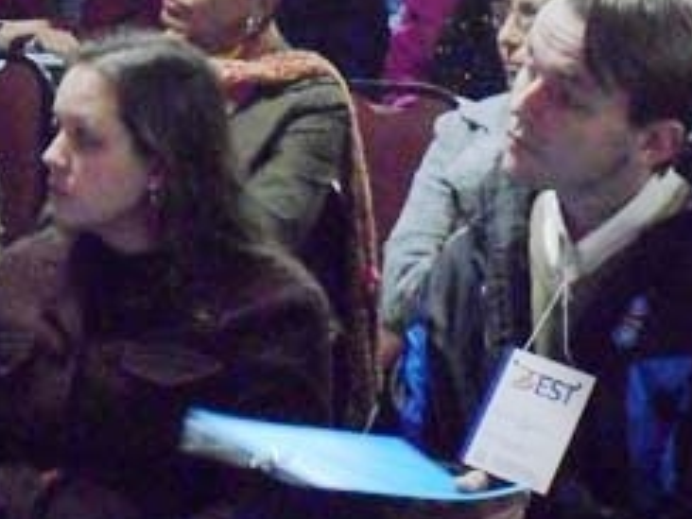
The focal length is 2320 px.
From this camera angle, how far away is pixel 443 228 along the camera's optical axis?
3.25 m

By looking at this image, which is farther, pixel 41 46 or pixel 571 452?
pixel 41 46

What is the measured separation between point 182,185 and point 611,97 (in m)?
0.49

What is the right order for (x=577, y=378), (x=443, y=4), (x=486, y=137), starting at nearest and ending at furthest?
(x=577, y=378) < (x=486, y=137) < (x=443, y=4)

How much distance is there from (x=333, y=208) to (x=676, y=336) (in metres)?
1.12

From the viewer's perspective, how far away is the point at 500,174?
240 cm

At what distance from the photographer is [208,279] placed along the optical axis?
2437 millimetres

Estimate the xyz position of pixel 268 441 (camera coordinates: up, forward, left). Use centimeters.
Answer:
(-17, 217, 7)

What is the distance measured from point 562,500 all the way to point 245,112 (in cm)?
122

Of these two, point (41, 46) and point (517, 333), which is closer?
point (517, 333)

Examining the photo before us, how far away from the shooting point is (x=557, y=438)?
7.22ft

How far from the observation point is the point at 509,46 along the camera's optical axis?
11.3 ft

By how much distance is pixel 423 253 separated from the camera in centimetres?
321

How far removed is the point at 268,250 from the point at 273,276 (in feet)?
0.12

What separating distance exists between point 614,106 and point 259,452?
1.55 feet

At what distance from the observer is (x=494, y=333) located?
2335mm

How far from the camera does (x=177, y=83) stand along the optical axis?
2.50 metres

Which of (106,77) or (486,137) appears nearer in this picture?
(106,77)

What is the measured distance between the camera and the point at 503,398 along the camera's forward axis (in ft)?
7.31

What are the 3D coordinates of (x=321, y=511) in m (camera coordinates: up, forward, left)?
(-0.23, 2.17, 0.02)

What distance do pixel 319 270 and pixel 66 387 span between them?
2.79 feet

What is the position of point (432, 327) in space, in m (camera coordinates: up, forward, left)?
(-0.07, 2.41, -0.09)

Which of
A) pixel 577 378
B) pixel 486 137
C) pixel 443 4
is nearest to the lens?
pixel 577 378
